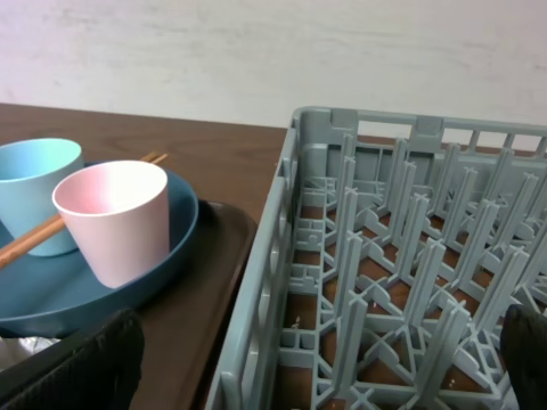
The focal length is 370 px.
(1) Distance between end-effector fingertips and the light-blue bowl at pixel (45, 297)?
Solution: 28.2 centimeters
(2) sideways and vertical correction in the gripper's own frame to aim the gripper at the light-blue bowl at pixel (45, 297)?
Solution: 20.8 centimeters to the left, 11.3 centimeters down
